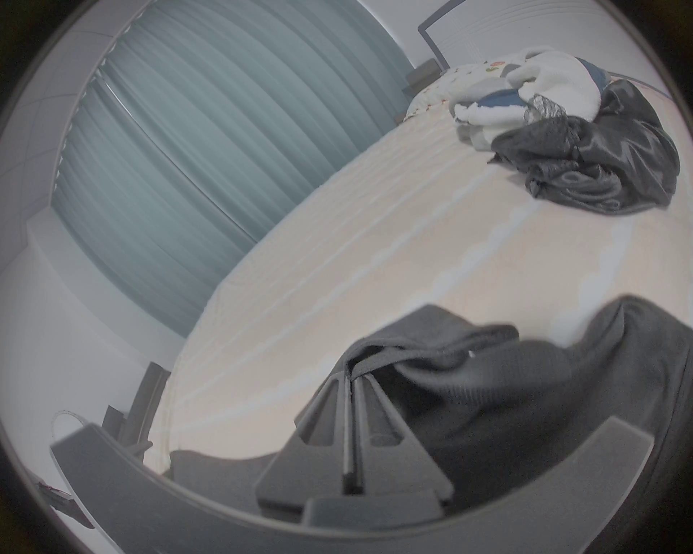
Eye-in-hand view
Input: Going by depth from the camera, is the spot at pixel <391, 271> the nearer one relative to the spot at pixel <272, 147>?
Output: yes
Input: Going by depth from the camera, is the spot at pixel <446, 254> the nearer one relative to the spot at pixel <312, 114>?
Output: yes
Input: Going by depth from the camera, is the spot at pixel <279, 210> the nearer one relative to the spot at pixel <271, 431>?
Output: no
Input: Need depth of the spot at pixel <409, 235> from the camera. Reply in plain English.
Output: It's about 18.9 centimetres away.
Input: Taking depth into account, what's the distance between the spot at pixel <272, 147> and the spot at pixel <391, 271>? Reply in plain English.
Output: Close to 130.8 centimetres.
